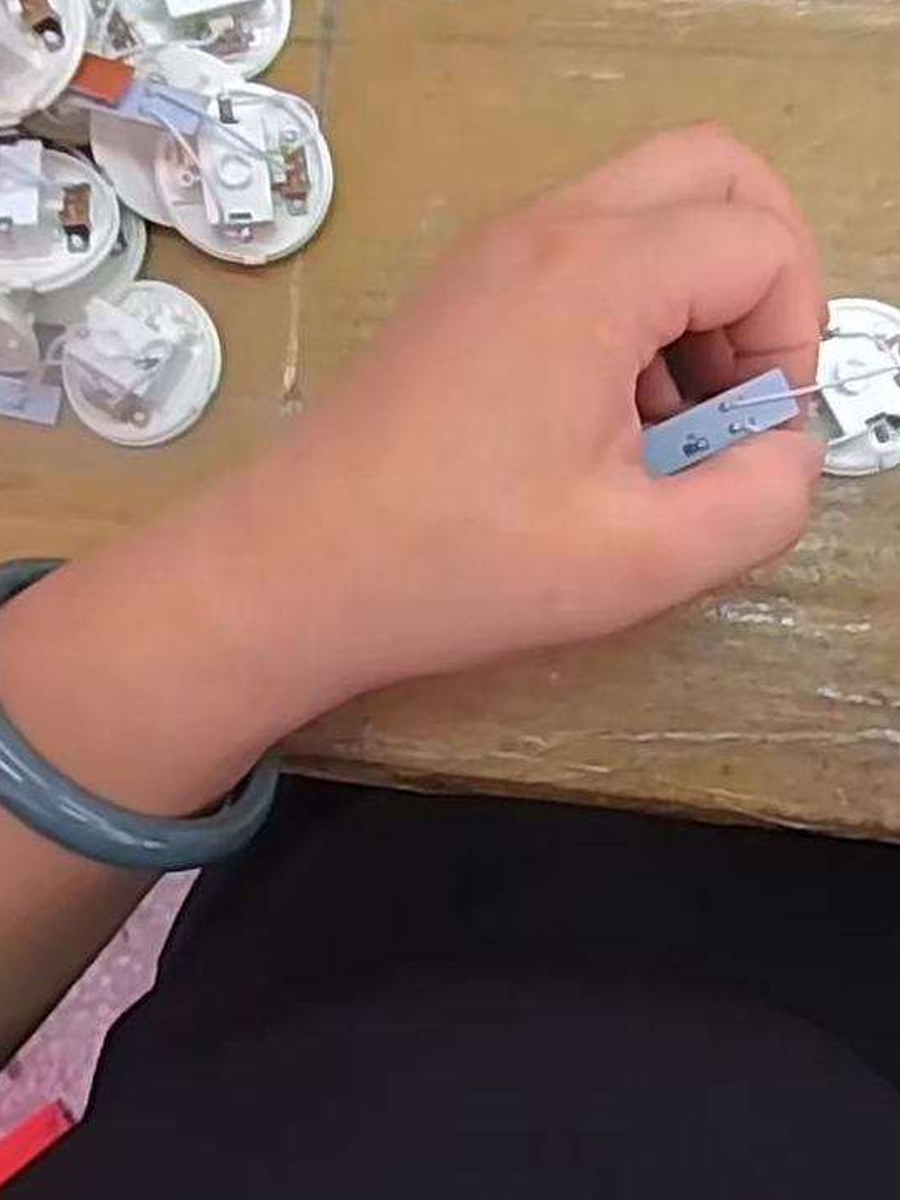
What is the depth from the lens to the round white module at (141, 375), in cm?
25.8
